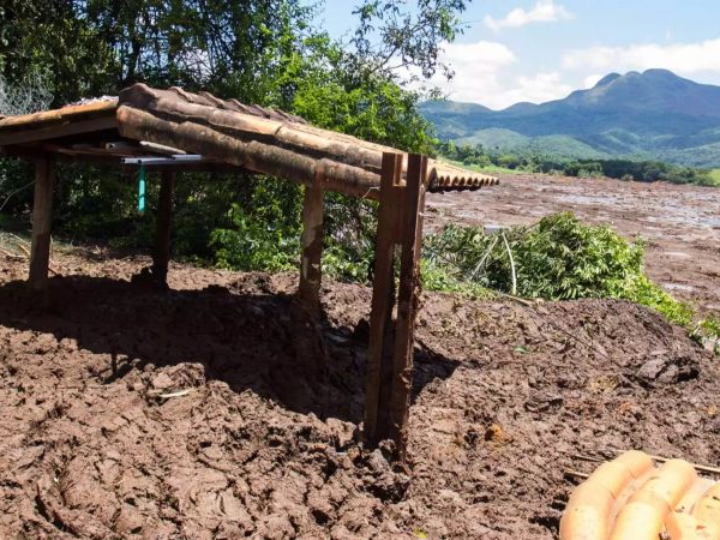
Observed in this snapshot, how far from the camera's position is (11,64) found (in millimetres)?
14342

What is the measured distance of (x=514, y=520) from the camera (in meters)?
5.15

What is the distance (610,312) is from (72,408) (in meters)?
7.25

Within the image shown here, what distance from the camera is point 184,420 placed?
5.56 metres

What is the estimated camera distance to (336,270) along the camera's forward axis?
11495mm

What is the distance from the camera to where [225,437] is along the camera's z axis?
5389 mm

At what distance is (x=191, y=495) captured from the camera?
4763 millimetres

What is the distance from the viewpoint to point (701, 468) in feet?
20.0

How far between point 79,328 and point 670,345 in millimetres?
6947

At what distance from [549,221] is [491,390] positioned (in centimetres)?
585

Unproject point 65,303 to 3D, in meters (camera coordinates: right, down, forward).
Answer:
(-2.65, 0.30, 7.71)

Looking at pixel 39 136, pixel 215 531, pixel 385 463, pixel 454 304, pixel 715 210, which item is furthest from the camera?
pixel 715 210

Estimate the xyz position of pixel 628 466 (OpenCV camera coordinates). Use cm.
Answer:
(180, 131, 560)

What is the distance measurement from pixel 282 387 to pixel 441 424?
125 cm

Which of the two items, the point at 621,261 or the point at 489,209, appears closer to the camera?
the point at 621,261

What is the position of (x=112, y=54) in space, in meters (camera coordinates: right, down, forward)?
(-4.28, -3.72, 14.76)

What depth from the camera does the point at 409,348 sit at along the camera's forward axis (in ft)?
17.1

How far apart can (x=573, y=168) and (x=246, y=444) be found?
61.0m

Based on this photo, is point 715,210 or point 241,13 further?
point 715,210

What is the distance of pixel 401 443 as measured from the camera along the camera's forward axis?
17.9ft

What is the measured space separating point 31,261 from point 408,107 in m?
7.03

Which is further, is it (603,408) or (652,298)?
(652,298)

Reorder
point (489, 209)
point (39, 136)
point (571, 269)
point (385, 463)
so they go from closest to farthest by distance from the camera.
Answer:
point (385, 463) < point (39, 136) < point (571, 269) < point (489, 209)
